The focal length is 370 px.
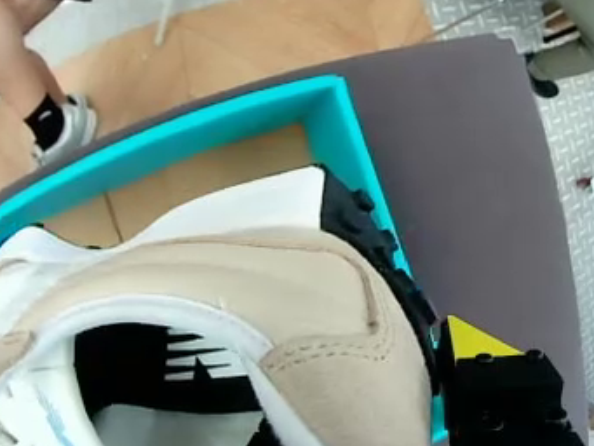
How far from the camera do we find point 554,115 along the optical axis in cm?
127.5

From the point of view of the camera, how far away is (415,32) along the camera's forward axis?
1142 millimetres

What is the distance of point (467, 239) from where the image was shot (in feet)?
1.318

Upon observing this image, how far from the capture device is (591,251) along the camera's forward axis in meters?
1.381

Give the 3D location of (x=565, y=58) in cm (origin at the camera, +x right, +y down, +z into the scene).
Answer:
(90.0, -57.9, 92.7)

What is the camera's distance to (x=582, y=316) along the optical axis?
1410mm

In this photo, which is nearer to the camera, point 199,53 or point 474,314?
point 474,314

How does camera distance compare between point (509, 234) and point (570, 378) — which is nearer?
point (509, 234)

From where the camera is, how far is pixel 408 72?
1.220 ft

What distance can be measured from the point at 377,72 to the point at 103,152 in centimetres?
29.1

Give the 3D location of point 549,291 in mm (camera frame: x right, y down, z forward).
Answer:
(353, 111, 432)

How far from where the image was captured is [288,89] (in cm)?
21.6

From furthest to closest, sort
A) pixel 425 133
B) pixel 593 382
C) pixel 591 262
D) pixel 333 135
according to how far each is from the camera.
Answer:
1. pixel 593 382
2. pixel 591 262
3. pixel 425 133
4. pixel 333 135

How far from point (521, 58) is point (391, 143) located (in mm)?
238

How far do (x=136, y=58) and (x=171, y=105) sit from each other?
20.8 cm

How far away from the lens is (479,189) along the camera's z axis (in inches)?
15.69

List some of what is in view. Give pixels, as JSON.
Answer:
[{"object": "shoe", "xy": [236, 316]}]

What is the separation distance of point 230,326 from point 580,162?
184.3 centimetres
